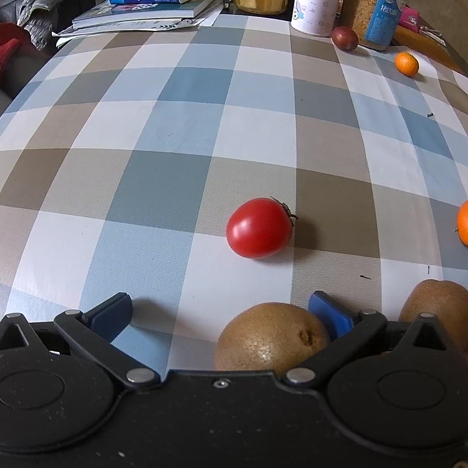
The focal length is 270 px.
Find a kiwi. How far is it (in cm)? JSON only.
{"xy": [273, 335], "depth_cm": 10.4}
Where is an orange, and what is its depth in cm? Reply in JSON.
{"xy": [405, 62], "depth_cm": 26.3}
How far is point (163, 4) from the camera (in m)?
0.323
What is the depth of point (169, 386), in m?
0.057
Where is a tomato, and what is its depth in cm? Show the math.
Location: (259, 228)
Endpoints: (245, 257), (274, 199)
Size in the image = √((274 − 245)² + (257 − 199)²) = 65 px
True size ≈ 3.6 cm
Depth = focal length × true size / size in the image = 270 × 3.6 / 65 = 15.0 cm
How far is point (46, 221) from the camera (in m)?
0.177
